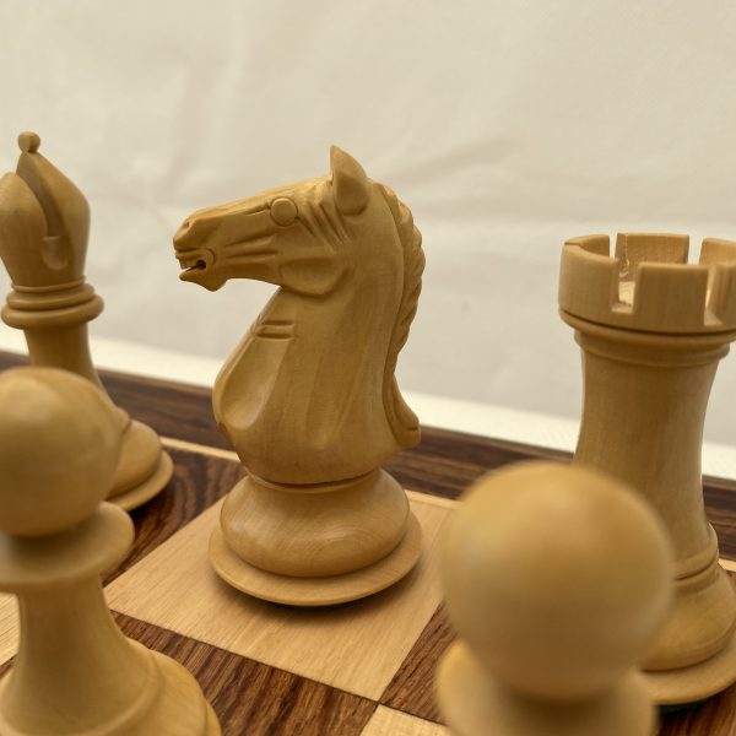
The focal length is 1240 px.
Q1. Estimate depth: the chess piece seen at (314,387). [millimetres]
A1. 172 millimetres.

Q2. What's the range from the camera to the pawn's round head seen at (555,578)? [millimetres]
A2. 107 millimetres.

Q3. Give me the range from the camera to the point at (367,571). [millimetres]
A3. 178 millimetres.

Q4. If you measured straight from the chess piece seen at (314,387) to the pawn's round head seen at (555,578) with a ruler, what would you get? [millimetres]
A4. 71 millimetres.

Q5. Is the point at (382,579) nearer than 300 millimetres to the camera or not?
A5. Yes.

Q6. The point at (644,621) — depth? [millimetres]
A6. 109 millimetres.

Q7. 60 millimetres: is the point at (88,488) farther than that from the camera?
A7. Yes.

